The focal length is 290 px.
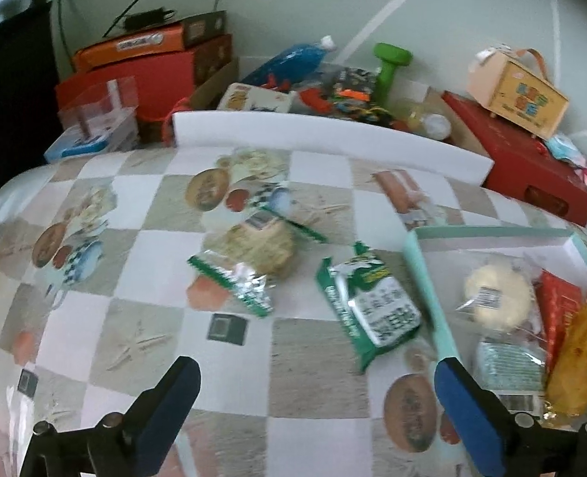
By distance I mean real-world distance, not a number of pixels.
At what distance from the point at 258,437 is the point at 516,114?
67.1 cm

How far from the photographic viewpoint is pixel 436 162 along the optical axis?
318mm

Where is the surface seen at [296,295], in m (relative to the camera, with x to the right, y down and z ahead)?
(0.002, 0.039, 0.197)

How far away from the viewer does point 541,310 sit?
0.167 metres

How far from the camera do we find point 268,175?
26.9cm

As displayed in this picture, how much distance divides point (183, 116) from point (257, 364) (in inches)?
11.28

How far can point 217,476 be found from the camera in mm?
114

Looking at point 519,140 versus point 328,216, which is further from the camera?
point 519,140

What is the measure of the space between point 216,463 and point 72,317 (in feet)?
0.495

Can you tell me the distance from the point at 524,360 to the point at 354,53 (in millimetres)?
586

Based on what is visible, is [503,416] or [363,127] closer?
[503,416]

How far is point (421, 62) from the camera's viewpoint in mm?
478

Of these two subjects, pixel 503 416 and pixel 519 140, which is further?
pixel 519 140

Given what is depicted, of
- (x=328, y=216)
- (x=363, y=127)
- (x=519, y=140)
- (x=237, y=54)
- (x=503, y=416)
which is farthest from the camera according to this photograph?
(x=237, y=54)

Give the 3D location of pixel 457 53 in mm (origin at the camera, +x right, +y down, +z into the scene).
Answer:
(327, -408, 439)

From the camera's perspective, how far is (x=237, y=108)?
0.384 metres

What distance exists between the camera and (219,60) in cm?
45.5

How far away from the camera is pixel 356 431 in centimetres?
13.7

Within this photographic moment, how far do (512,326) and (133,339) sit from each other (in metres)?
0.260

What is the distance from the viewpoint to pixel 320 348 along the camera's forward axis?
0.172 m

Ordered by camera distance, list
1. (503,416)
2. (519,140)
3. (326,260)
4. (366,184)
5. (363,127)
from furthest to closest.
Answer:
1. (519,140)
2. (363,127)
3. (366,184)
4. (326,260)
5. (503,416)

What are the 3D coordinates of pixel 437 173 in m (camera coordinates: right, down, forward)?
(0.179, -0.088, 0.326)

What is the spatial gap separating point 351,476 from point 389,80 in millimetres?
596
